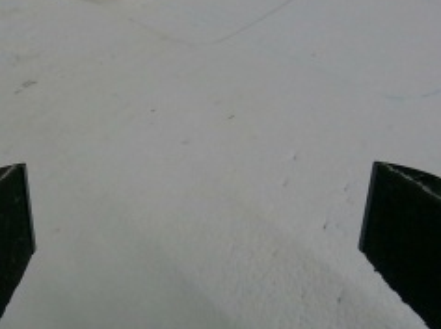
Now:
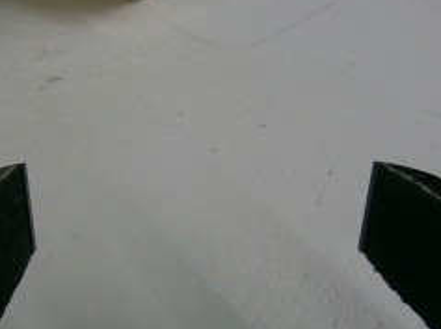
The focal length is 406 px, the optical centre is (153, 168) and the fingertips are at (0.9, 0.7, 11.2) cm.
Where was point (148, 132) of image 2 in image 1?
[122, 128]
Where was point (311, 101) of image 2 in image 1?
[277, 91]
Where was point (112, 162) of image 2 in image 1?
[89, 159]
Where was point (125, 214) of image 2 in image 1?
[104, 208]
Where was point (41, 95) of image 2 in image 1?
[18, 99]
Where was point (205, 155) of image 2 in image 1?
[178, 147]
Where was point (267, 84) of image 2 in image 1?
[234, 77]
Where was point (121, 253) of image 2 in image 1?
[103, 245]
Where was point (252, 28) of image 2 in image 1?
[219, 25]
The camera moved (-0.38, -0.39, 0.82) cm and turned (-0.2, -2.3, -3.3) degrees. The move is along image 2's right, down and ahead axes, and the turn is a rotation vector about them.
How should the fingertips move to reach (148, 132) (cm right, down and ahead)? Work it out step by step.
Match in image 1: (122, 128)
Lens distortion: small
With the camera's turn undone = (122, 128) rotated by (0.2, 2.3, 3.3) degrees = (141, 125)
Shift in x = 141 − 148 = -7 px, too small to triangulate
Depth by eye ≈ 21.1 cm
Right of the camera = (x − centre x) × depth ÷ focal length = (148 − 153) × 21.1 ÷ 406 = -0.3 cm
Down from the camera = (y − centre y) × depth ÷ focal length = (132 − 168) × 21.1 ÷ 406 = -1.9 cm
Offset = (right, down, depth) − fingertips = (-0.3, -1.9, 21.1) − (0.9, 0.7, 11.2) = (-1.2, -2.6, 9.9) cm
Would the fingertips close on that exact spot? no
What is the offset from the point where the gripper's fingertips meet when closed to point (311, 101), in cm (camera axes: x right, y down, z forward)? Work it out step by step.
Match in image 1: (277, 91)
Lens distortion: small
With the camera's turn undone = (277, 91) rotated by (0.2, 2.3, 3.3) degrees = (299, 96)
Shift in x = 299 − 311 = -12 px
Pixels from centre = 299 − 153 = 146 px
Depth = (focal length × move right − pixels from centre × move ahead) ÷ shift = (406 × (-0.38) − 146 × 0.82) ÷ (-12) = (-154.28 − 119.72) ÷ (-12) = -274 ÷ (-12) = 22.8 cm
Right of the camera = (x − centre x) × depth ÷ focal length = (311 − 153) × 22.8 ÷ 406 = 8.9 cm
Down from the camera = (y − centre y) × depth ÷ focal length = (101 − 168) × 22.8 ÷ 406 = -3.8 cm
Offset = (right, down, depth) − fingertips = (8.9, -3.8, 22.8) − (0.9, 0.7, 11.2) = (8.0, -4.5, 11.6) cm
Would the fingertips close on that exact spot? no
